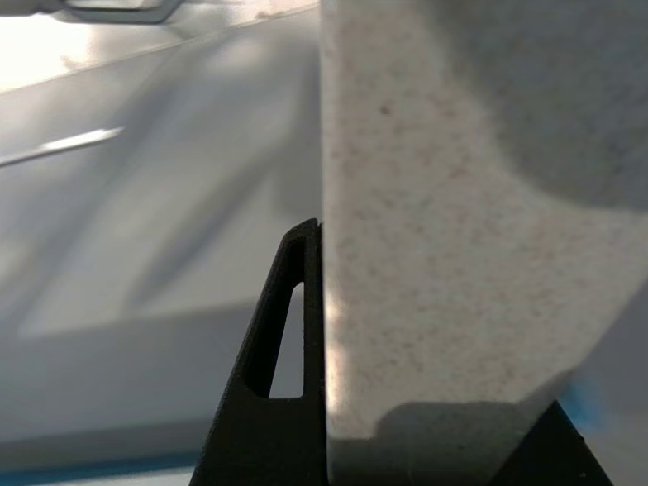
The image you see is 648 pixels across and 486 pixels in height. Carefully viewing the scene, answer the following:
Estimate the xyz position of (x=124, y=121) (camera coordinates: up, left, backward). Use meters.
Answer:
(0.119, 0.195, -0.521)

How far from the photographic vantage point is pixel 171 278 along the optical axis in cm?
27.0

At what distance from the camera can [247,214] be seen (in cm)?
30.6

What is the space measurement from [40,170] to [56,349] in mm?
272

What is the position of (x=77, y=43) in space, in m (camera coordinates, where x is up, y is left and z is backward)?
(0.308, 0.380, -0.819)

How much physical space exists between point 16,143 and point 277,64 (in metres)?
0.289

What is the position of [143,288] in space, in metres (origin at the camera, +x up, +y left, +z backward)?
(-0.023, 0.092, -0.269)

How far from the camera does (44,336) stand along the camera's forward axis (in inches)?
9.98

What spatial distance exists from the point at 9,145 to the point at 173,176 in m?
0.288

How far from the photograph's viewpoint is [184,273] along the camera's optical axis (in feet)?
0.891

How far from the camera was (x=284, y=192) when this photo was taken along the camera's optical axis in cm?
31.7

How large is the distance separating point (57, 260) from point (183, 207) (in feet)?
0.265

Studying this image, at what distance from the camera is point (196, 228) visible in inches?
12.11

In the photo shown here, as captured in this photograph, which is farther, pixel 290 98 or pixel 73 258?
pixel 290 98

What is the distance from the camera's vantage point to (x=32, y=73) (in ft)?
2.758

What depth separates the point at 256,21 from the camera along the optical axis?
76.3 centimetres

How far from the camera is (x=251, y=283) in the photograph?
0.252m

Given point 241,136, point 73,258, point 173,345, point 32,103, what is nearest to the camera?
point 173,345

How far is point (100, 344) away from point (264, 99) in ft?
0.949

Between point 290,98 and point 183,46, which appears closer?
point 290,98

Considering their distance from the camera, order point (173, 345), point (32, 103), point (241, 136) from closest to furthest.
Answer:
1. point (173, 345)
2. point (241, 136)
3. point (32, 103)
